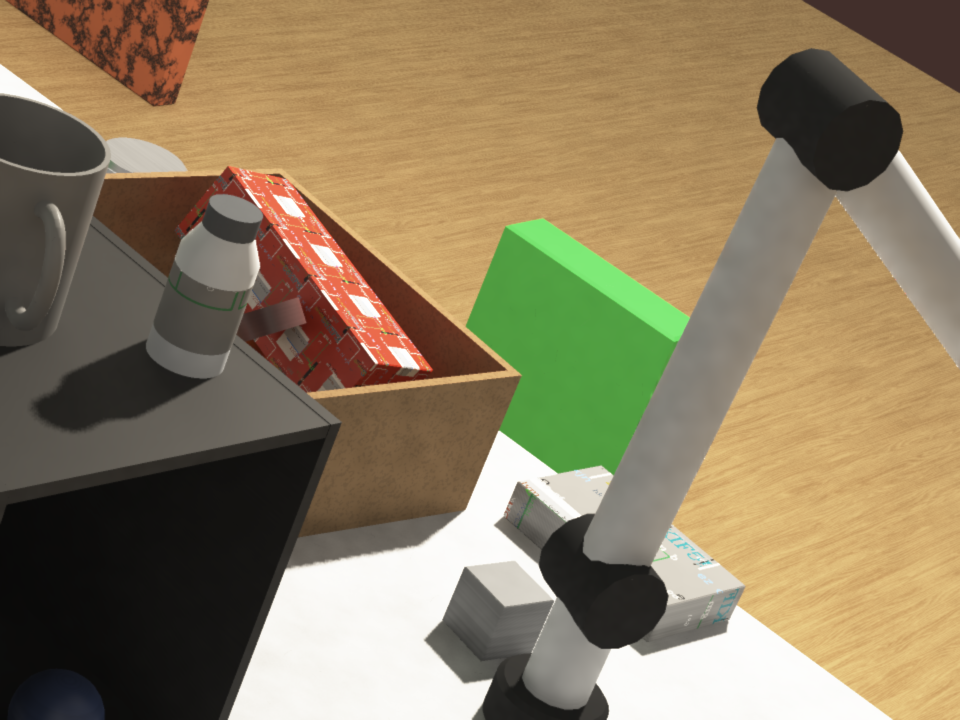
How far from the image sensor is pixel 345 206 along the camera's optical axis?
14.857ft

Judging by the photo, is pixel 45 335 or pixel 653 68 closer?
pixel 45 335

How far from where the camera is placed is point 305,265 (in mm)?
1839

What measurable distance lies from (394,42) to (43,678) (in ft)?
13.08

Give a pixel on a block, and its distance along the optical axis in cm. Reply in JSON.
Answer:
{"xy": [497, 610], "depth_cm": 171.8}

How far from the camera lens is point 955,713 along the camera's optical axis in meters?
3.73

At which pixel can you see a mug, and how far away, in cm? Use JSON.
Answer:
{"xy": [43, 211], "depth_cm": 129.8}

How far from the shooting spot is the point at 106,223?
6.301 feet

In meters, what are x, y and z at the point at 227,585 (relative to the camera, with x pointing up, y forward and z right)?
(-0.129, 1.467, -0.145)

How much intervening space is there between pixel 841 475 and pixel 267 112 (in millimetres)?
1291

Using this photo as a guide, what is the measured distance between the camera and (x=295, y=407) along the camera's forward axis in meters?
1.40

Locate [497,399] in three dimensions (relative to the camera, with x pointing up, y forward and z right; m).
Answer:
(-0.029, 1.851, 0.013)

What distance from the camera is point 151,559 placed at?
150.6 centimetres

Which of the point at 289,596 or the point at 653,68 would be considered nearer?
the point at 289,596

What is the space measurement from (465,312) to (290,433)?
116.23 inches

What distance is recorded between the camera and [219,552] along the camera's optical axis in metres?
1.47

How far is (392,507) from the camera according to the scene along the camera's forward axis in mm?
1842

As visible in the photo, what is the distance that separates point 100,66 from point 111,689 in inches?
127.79

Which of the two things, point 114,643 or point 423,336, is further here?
point 423,336
